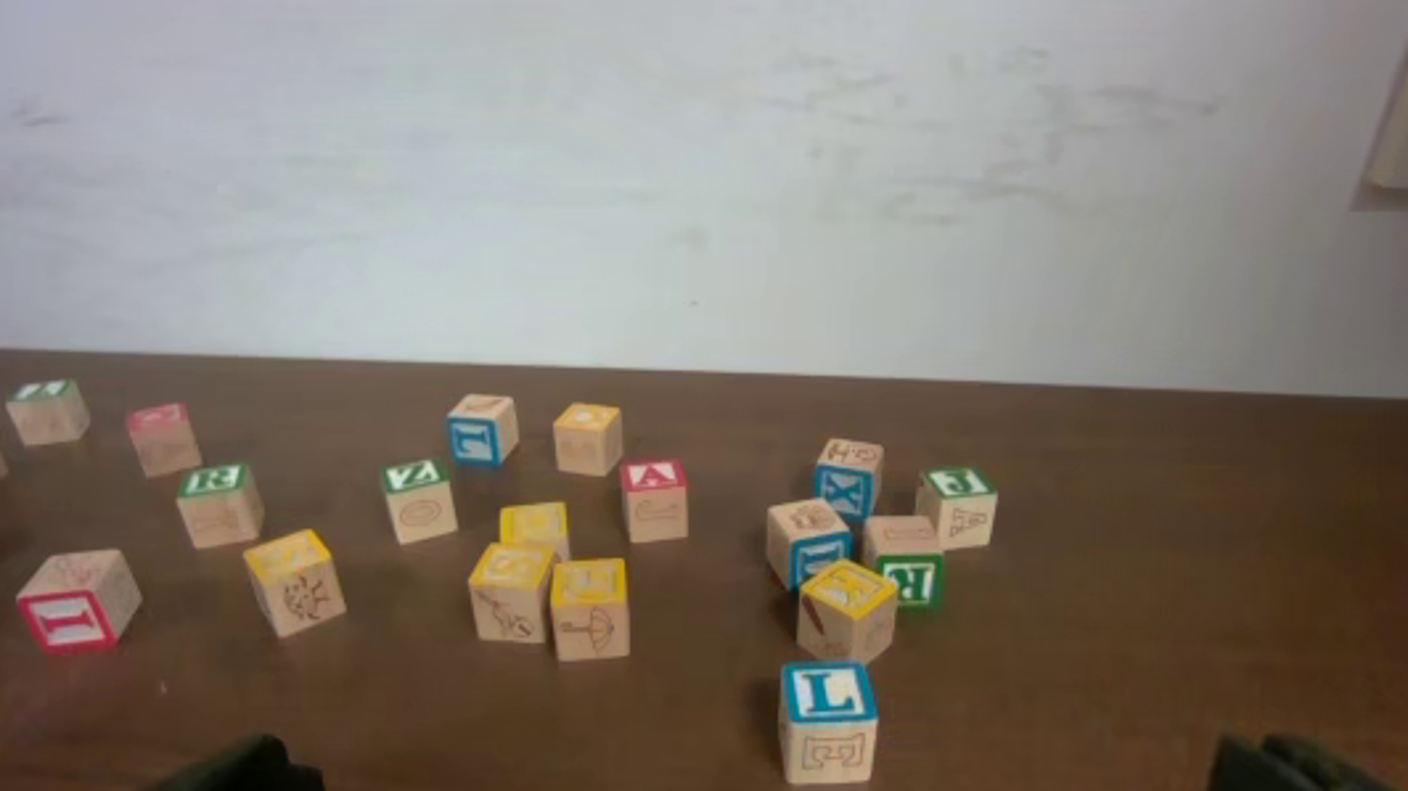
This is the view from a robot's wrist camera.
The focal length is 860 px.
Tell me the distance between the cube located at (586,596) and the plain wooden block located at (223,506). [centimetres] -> 21.4 centimetres.
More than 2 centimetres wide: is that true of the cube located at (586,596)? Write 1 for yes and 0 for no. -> 1
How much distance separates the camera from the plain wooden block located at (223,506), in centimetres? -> 43.3 centimetres.
